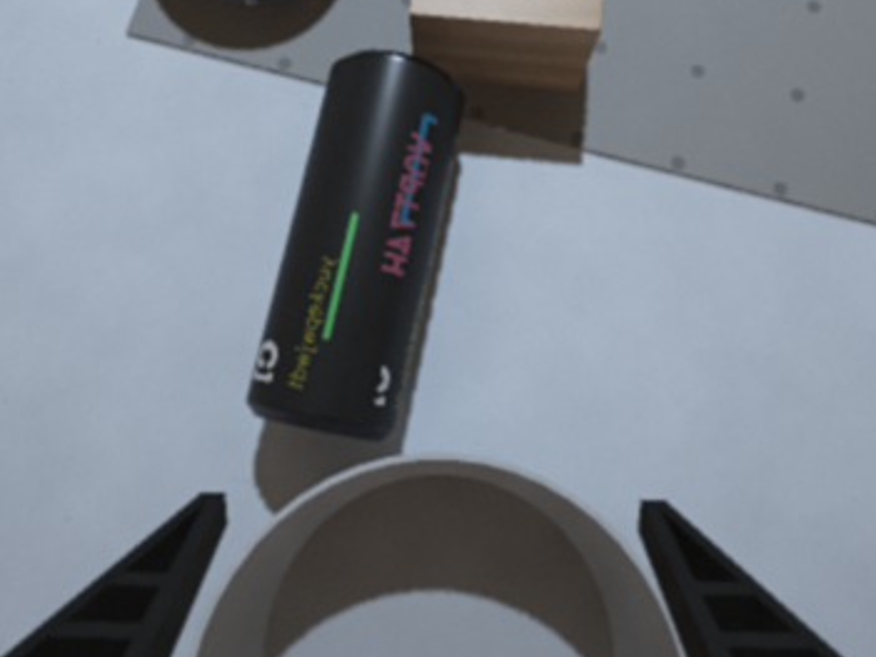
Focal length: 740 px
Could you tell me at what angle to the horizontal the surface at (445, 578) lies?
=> 0°.
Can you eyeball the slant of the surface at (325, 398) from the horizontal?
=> 9°.
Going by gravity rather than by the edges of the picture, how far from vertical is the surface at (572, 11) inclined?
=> 90°.
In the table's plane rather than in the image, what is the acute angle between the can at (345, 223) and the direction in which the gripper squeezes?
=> 79°.
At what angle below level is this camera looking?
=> 83°.
